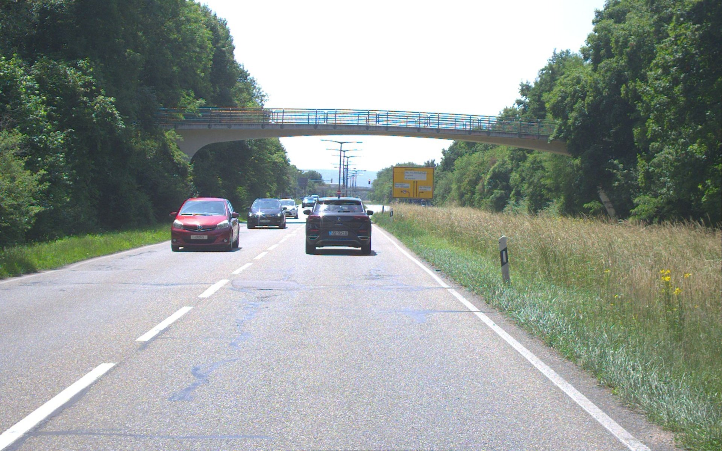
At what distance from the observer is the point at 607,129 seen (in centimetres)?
7555

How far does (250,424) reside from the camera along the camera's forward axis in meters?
8.56

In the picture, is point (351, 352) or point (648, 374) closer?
point (648, 374)

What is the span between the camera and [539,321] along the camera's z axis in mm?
14815

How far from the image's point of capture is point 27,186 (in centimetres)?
3457

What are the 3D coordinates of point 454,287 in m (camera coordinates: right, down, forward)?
(1.62, 1.12, 21.93)

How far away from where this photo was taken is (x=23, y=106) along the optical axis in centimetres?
3884

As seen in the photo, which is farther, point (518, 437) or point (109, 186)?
point (109, 186)

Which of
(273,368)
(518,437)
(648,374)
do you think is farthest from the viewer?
(273,368)

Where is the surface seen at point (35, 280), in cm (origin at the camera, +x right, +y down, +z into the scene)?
(-558, 103, 2222)

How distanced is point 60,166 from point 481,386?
31517 millimetres

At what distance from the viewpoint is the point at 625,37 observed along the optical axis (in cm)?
6791

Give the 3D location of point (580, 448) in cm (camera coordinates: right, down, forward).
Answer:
(136, 139, 789)

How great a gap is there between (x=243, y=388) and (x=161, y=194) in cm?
5436

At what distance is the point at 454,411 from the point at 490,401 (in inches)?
22.3

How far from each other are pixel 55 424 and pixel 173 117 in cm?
6227

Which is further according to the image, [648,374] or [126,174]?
[126,174]

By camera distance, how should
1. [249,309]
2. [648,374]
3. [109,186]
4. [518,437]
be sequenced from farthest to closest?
[109,186] > [249,309] > [648,374] > [518,437]

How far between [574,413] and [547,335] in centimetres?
472

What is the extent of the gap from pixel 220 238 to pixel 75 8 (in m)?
17.9

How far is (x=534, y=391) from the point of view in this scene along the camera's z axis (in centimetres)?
1013

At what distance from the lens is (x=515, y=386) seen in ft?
34.0

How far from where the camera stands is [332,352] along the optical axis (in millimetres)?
12472
